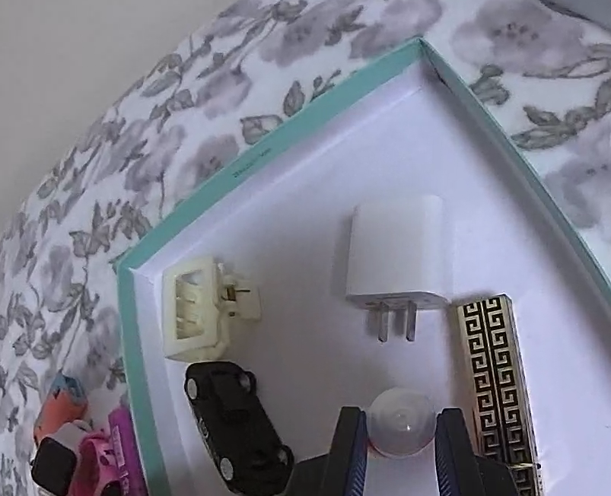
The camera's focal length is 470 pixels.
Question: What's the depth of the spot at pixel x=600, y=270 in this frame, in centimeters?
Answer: about 13.3 centimeters

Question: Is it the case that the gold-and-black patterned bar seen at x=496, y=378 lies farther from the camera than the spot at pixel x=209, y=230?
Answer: nope

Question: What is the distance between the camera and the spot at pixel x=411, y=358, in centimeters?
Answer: about 19.1 centimeters

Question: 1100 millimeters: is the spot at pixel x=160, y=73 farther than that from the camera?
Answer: nope

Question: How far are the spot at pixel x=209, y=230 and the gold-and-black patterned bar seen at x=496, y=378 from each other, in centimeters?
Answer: about 19.9 centimeters

